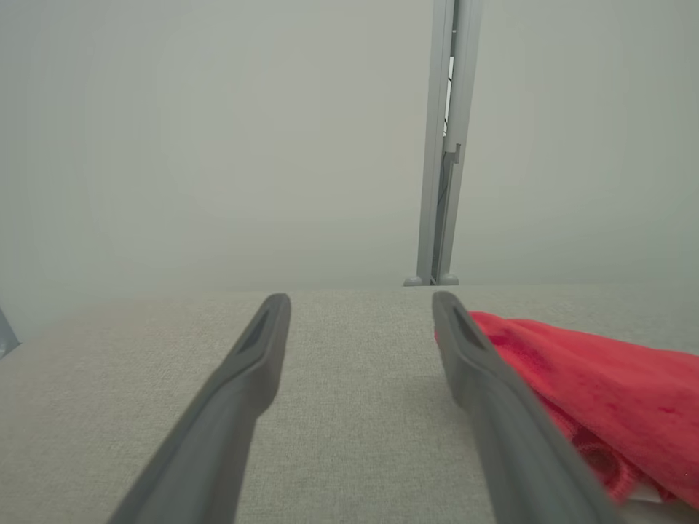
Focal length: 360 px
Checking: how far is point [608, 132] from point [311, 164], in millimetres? 543 mm
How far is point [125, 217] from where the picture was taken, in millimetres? It's about 706 mm away.
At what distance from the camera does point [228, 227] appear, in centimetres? 71.2 cm, roughly.
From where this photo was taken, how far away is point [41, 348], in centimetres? It's roughly 37.0 cm from the lens.
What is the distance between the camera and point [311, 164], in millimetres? About 655 mm.
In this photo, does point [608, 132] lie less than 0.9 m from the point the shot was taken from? yes
